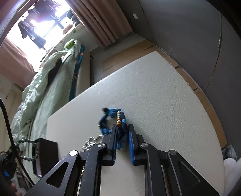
<question>Quick sanity check: the white table near 158,98 more than 0.2m out from the camera?</question>
<answer>no</answer>
<question>Which one is farther, camera-wise: the point at 111,151 or the point at 184,39?</question>
<answer>the point at 184,39</answer>
<question>camera to the point at 124,54 distance pls
Use m.</question>
<answer>0.993m</answer>
<question>Check which of the point at 89,40 and the point at 153,89 is farther from the camera.</question>
<answer>the point at 89,40</answer>
<question>Depth to the point at 89,46, please. Use m.</question>
<answer>1.257m</answer>
<question>From where this photo was taken, how far away is the point at 84,47 in m?</question>
<answer>1.091m</answer>
<question>Work out how far the point at 124,54 is from the white table near 158,98. Use m.</question>
<answer>1.043m</answer>
